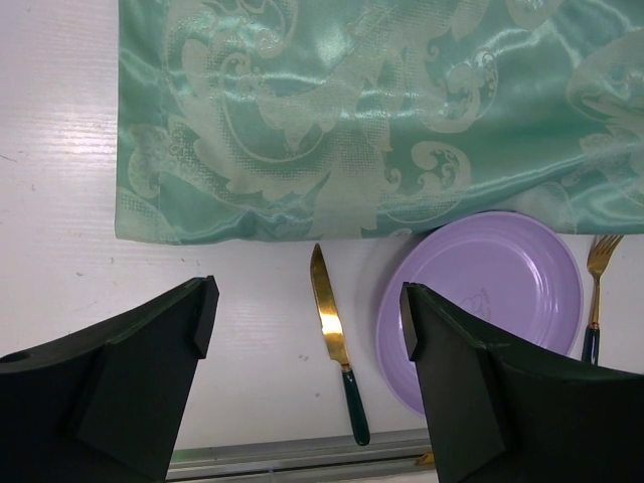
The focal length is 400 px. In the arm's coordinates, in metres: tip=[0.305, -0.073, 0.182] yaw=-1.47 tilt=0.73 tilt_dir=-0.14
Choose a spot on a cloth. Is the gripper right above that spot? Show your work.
Cloth: pixel (280, 120)
Where the gripper would land: (272, 230)
Offset right in the image ~ 0.007 m
Offset up in the image ~ 0.082 m
Image right, in the arm's axes = (cos(yaw), sin(yaw)) = (cos(-1.47), sin(-1.47)) = (0.101, -0.995)
Image up, in the arm's axes = (-sin(yaw), cos(yaw)) = (0.995, 0.101)
Move = offset right * image right + offset up * image up = 0.007 * (0.101, -0.995) + 0.082 * (0.995, 0.101) = (0.082, 0.001) m
New position = tip + move = (0.305, -0.073) + (0.082, 0.001) = (0.387, -0.072) m
Distance to move = sqrt(0.082**2 + 0.001**2) = 0.082 m
Lined up (within 0.02 m)? 0.082 >= 0.02, so no
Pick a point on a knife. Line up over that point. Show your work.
Knife: pixel (332, 326)
Where the gripper would land: (272, 230)
Offset right in the image ~ 0.051 m
Offset up in the image ~ -0.087 m
Image right, in the arm's axes = (cos(yaw), sin(yaw)) = (cos(-1.47), sin(-1.47)) = (0.101, -0.995)
Image up, in the arm's axes = (-sin(yaw), cos(yaw)) = (0.995, 0.101)
Move = offset right * image right + offset up * image up = 0.051 * (0.101, -0.995) + (-0.087) * (0.995, 0.101) = (-0.081, -0.060) m
New position = tip + move = (0.305, -0.073) + (-0.081, -0.060) = (0.224, -0.133) m
Distance to move = sqrt((-0.081)**2 + (-0.060)**2) = 0.101 m
Already lined up (within 0.02 m)? 0.101 >= 0.02, so no
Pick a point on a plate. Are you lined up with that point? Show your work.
Plate: pixel (499, 264)
Where the gripper would land: (272, 230)
Offset right in the image ~ 0.205 m
Offset up in the image ~ -0.037 m
Image right, in the arm's axes = (cos(yaw), sin(yaw)) = (cos(-1.47), sin(-1.47)) = (0.101, -0.995)
Image up, in the arm's axes = (-sin(yaw), cos(yaw)) = (0.995, 0.101)
Move = offset right * image right + offset up * image up = 0.205 * (0.101, -0.995) + (-0.037) * (0.995, 0.101) = (-0.016, -0.208) m
New position = tip + move = (0.305, -0.073) + (-0.016, -0.208) = (0.289, -0.281) m
Distance to move = sqrt((-0.016)**2 + (-0.208)**2) = 0.209 m
Lined up (within 0.02 m)? 0.209 >= 0.02, so no
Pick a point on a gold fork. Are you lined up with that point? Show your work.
Gold fork: pixel (605, 247)
Where the gripper would land: (272, 230)
Offset right in the image ~ 0.318 m
Offset up in the image ~ -0.025 m
Image right, in the arm's axes = (cos(yaw), sin(yaw)) = (cos(-1.47), sin(-1.47)) = (0.101, -0.995)
Image up, in the arm's axes = (-sin(yaw), cos(yaw)) = (0.995, 0.101)
Move = offset right * image right + offset up * image up = 0.318 * (0.101, -0.995) + (-0.025) * (0.995, 0.101) = (0.007, -0.319) m
New position = tip + move = (0.305, -0.073) + (0.007, -0.319) = (0.312, -0.392) m
Distance to move = sqrt(0.007**2 + (-0.319)**2) = 0.319 m
Lined up (within 0.02 m)? 0.319 >= 0.02, so no
